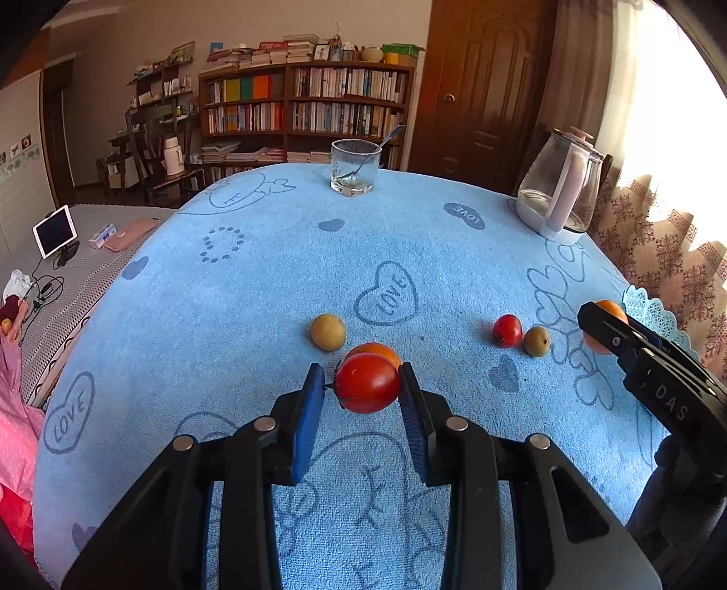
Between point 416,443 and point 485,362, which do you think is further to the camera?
point 485,362

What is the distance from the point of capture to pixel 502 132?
1.52 meters

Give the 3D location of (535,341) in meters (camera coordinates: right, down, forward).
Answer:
(0.154, 0.037, 0.211)

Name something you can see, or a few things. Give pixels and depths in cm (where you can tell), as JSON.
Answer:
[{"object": "spoon", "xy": [355, 172], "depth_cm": 39.1}, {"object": "brownish fruit", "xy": [536, 341], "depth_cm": 21.0}, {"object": "orange", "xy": [374, 349]}, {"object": "clear kettle", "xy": [561, 199]}, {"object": "red tomato", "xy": [367, 382], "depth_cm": 10.9}, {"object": "tablet", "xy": [54, 230]}]

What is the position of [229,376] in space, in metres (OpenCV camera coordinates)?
(-0.093, 0.055, 0.178)

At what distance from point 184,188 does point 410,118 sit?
1.69 metres

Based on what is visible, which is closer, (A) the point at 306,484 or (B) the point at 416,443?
(B) the point at 416,443

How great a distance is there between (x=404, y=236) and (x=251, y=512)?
1.052 feet

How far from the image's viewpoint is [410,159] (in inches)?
72.06

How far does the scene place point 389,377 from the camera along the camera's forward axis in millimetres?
111

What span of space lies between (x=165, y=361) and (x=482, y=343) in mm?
263

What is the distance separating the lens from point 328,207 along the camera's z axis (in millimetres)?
365

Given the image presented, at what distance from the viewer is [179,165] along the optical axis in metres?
1.38

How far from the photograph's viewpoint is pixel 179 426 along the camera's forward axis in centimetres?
14.3

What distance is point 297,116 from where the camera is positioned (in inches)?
63.90

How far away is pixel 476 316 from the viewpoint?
25.0 cm

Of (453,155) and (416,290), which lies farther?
(453,155)

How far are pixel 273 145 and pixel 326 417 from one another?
2191 millimetres
